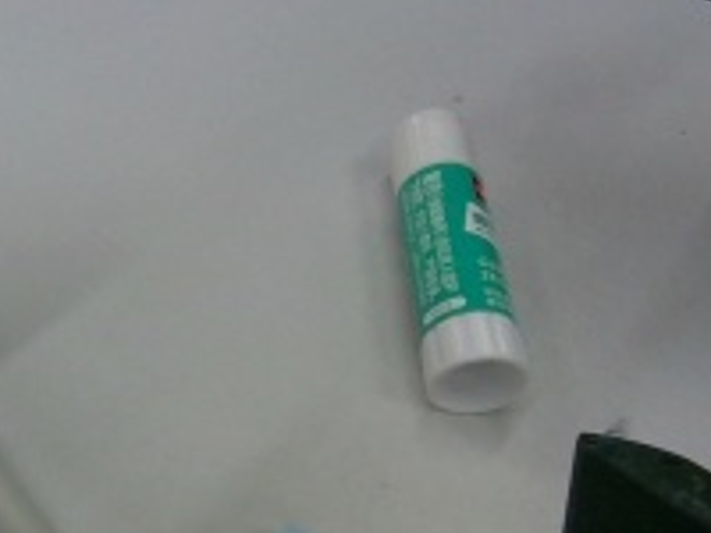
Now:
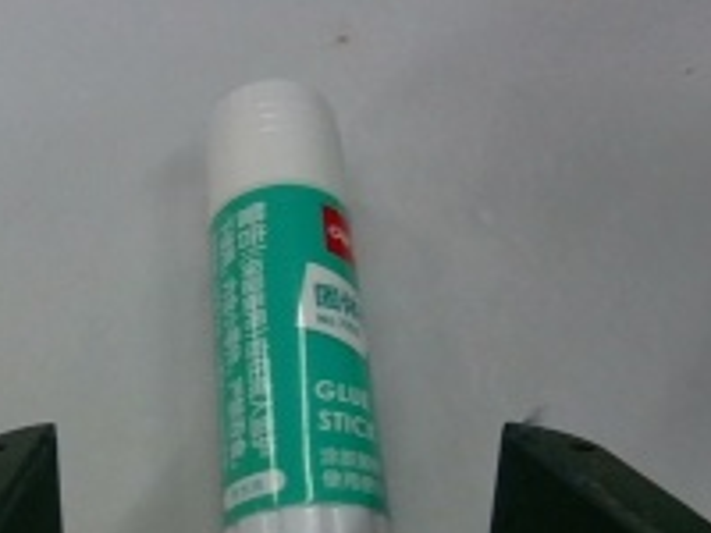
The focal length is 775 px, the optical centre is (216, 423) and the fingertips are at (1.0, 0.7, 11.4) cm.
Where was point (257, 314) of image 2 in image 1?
[441, 225]
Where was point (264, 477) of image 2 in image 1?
[452, 300]
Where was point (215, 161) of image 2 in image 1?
[398, 154]
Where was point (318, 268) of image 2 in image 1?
[473, 205]
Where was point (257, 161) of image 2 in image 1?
[429, 152]
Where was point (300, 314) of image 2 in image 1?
[467, 225]
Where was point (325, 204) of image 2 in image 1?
[473, 176]
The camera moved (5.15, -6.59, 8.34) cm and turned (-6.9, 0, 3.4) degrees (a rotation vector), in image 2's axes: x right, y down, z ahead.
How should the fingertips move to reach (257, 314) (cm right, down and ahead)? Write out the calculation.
Match in image 1: (441, 225)
Lens distortion: small
With the camera's turn undone = (441, 225) rotated by (6.9, 0, -3.4) degrees = (435, 108)
Disparity in y = 108 − 314 = -206 px
Pixels from centre = 108 − 423 = -315 px
Depth = (focal length × move down − pixels from centre × move ahead) ÷ disparity = (775 × (-6.59) − (-315) × 8.34) ÷ (-206) = (-5107.25 − (-2627.1)) ÷ (-206) = -2480.15 ÷ (-206) = 12.0 cm
Right of the camera = (x − centre x) × depth ÷ focal length = (257 − 216) × 12.0 ÷ 775 = 0.6 cm
Down from the camera = (y − centre y) × depth ÷ focal length = (314 − 423) × 12.0 ÷ 775 = -1.7 cm
Offset = (right, down, depth) − fingertips = (0.6, -1.7, 12.0) − (1.0, 0.7, 11.4) = (-0.4, -2.4, 0.6) cm
Between the fingers? no
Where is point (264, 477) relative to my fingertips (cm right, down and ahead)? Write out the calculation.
Match in image 1: (452, 300)
Lens distortion: small
With the camera's turn undone = (452, 300) rotated by (6.9, 0, -3.4) degrees = (448, 188)
Disparity in y = 188 − 477 = -289 px
Pixels from centre = 188 − 423 = -235 px
Depth = (focal length × move down − pixels from centre × move ahead) ÷ disparity = (775 × (-6.59) − (-235) × 8.34) ÷ (-289) = (-5107.25 − (-1959.9)) ÷ (-289) = -3147.35 ÷ (-289) = 10.9 cm
Right of the camera = (x − centre x) × depth ÷ focal length = (264 − 216) × 10.9 ÷ 775 = 0.7 cm
Down from the camera = (y − centre y) × depth ÷ focal length = (477 − 423) × 10.9 ÷ 775 = 0.8 cm
Offset = (right, down, depth) − fingertips = (0.7, 0.8, 10.9) − (1.0, 0.7, 11.4) = (-0.3, 0.1, -0.5) cm
Between the fingers? yes
